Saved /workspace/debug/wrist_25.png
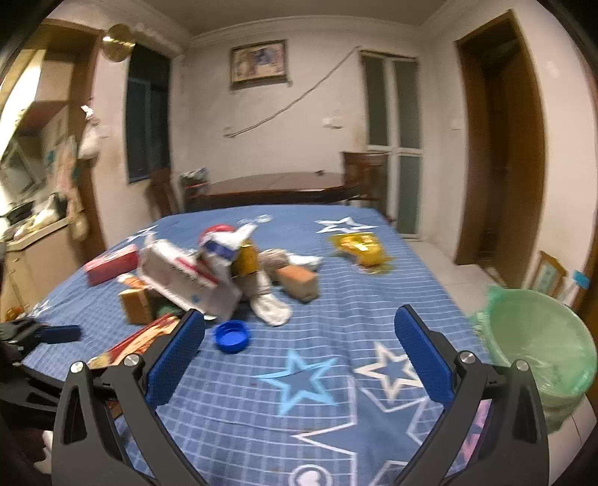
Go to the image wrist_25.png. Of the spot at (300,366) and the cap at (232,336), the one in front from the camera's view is the spot at (300,366).
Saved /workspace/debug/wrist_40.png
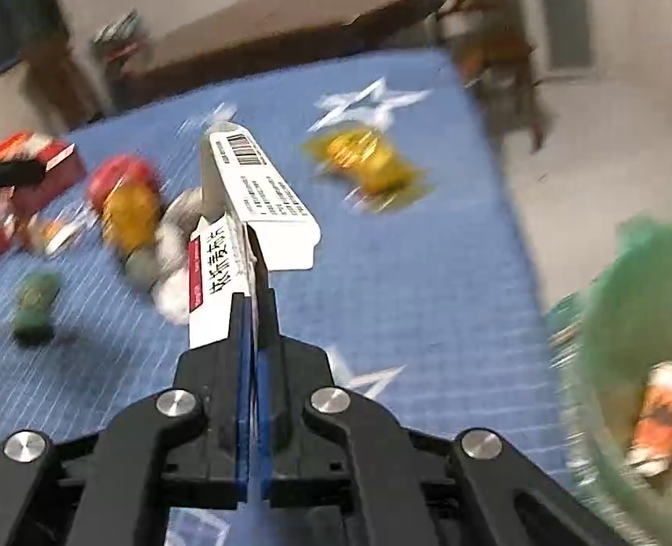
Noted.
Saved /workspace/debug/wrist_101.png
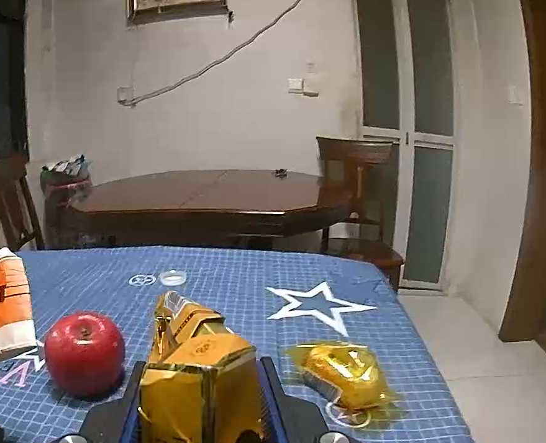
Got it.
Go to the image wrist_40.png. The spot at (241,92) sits 28.4 inches from the camera.
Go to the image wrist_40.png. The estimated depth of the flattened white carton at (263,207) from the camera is 5.2 inches.
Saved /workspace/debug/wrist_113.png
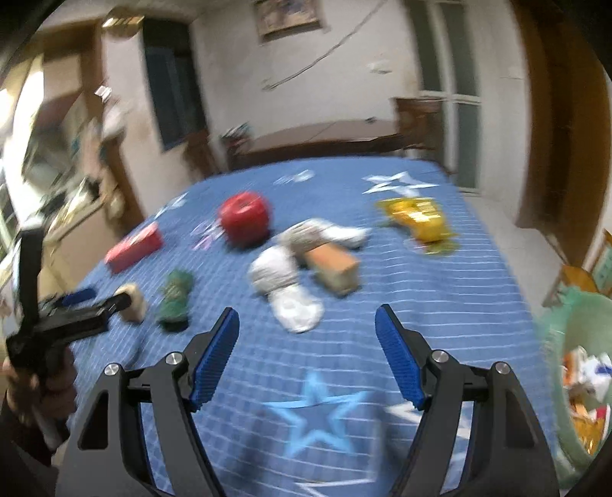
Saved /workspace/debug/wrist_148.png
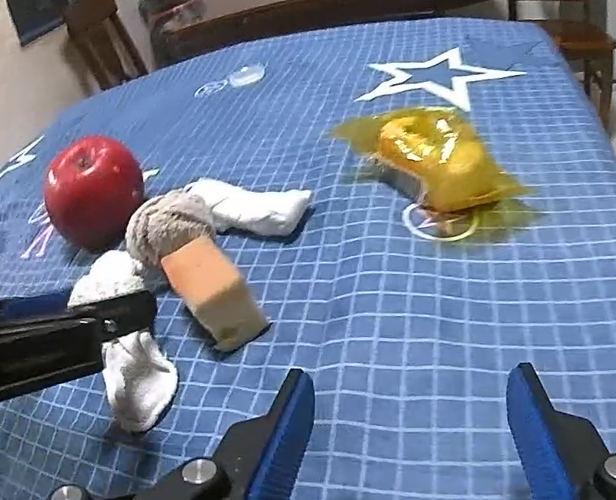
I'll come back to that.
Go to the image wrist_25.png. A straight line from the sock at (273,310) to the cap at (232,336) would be 2.3 inches long.
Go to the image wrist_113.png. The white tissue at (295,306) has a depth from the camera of 8.7 inches.
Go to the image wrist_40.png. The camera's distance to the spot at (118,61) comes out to 78.8 inches.
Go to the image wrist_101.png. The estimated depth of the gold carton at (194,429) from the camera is 3.3 inches.
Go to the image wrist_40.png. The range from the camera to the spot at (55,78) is 64.5 inches.
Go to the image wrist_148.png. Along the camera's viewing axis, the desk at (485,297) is 7.7 inches out.
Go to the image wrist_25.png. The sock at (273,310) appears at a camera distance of 10.6 inches.
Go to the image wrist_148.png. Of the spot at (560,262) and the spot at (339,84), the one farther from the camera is the spot at (339,84).
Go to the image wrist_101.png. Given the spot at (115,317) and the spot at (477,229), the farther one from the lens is the spot at (477,229).
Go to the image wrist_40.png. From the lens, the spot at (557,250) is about 51.2 inches away.
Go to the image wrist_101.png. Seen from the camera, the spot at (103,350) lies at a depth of 12.0 inches.
